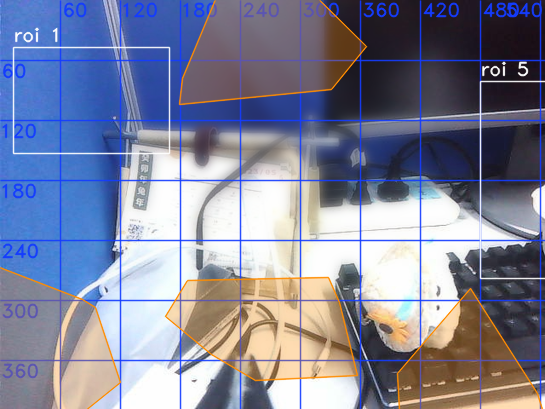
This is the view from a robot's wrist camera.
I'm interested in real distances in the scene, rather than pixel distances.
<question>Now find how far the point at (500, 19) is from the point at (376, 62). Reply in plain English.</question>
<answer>It's about 125 mm.</answer>
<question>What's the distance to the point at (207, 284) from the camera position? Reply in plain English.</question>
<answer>326 mm from the camera.</answer>
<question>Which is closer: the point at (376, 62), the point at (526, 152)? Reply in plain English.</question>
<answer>Pretty sure it's the point at (376, 62).</answer>
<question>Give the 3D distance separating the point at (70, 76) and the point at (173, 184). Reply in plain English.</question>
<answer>About 133 mm, straight-line.</answer>
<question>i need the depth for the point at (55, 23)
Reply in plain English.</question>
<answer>Close to 333 mm.</answer>
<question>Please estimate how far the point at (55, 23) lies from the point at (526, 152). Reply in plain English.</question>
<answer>Looks like 571 mm.</answer>
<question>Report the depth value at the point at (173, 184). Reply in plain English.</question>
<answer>393 mm or so.</answer>
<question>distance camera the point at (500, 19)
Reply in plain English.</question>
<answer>Maybe 374 mm.</answer>
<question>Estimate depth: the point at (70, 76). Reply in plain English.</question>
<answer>351 mm from the camera.</answer>
